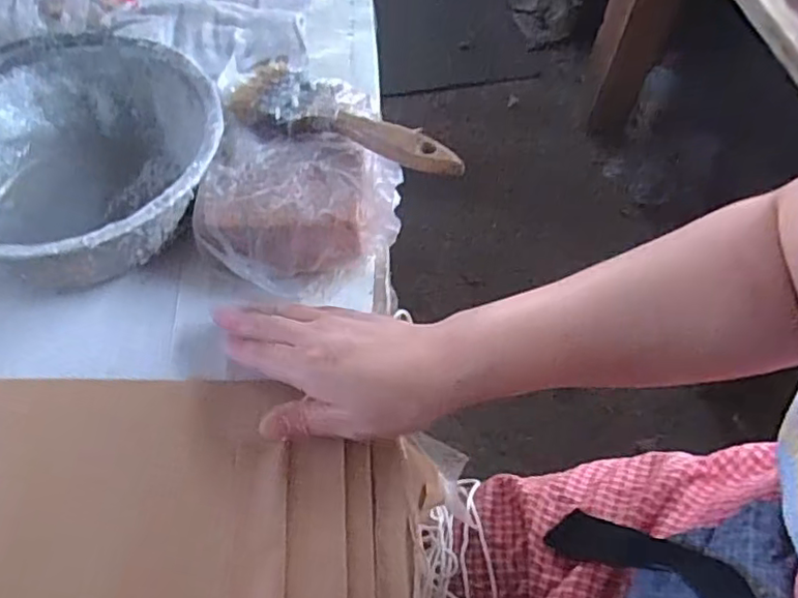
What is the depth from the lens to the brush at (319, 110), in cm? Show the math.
Edges: (240, 79), (459, 176)
Physical size across the line of sight ≈ 16.1 cm
Apparent size = √((459 - 240)² + (176 - 79)²) = 240 px
Focal length ≈ 640 px
Depth = focal length × physical size / apparent size = 640 × 16.1 / 240 = 42.9 cm
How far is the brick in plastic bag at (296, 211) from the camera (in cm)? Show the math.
Edges: (192, 209), (397, 209)
Physical size across the line of sight ≈ 14.2 cm
Apparent size = 397 - 192 = 205 px
Depth = focal length × physical size / apparent size = 640 × 14.2 / 205 = 44.3 cm
